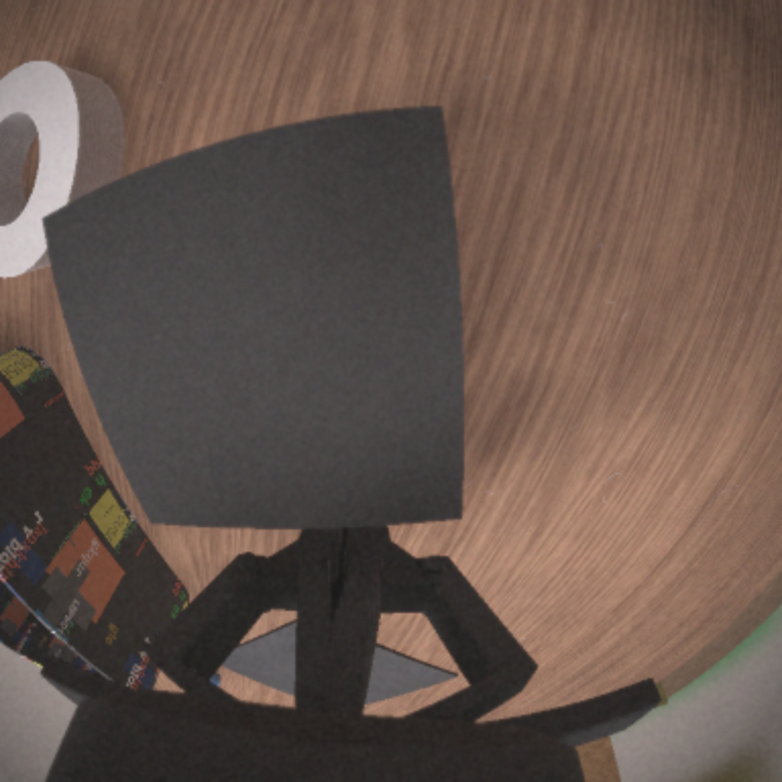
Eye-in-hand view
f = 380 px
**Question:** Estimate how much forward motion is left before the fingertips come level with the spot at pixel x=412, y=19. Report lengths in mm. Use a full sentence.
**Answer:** The forward distance from the fingertips along the gripper's pointing direction to the spot at pixel x=412, y=19 is 8 mm.

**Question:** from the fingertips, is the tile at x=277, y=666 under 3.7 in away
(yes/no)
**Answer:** No.

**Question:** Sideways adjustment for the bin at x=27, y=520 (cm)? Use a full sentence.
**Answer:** The lateral shift required before the jaws line up with the bin at x=27, y=520 is 10 cm to the left.

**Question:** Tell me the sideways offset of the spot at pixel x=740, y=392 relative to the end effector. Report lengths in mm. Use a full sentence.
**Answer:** The TCP must translate sideways to align with the spot at pixel x=740, y=392, by 144 mm to the right.

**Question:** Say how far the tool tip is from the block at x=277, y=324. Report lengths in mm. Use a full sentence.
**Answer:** The block at x=277, y=324 lies roughly 75 mm from the fingertips.

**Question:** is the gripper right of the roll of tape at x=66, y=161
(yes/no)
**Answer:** Yes.

